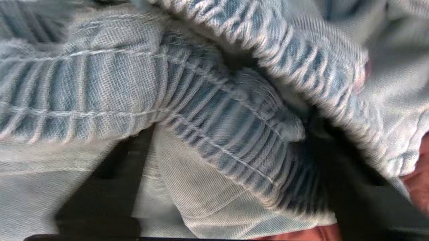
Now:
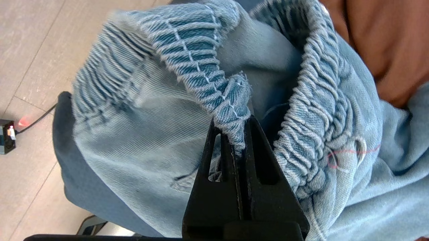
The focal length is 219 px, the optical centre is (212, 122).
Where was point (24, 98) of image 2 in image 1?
out of view
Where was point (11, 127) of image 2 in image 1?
out of view
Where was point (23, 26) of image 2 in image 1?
out of view
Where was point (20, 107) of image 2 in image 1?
out of view
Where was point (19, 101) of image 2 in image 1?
out of view
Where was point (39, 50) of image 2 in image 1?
out of view
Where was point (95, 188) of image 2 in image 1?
out of view
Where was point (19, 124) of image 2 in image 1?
out of view
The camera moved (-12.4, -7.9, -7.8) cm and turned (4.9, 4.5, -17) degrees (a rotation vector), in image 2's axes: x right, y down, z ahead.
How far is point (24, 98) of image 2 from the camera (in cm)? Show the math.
Same point in image 1: out of view, so can't triangulate
Estimated depth ~ 77.5 cm
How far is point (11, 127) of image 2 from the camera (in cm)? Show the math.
Same point in image 1: out of view, so can't triangulate
Estimated depth ~ 78.0 cm
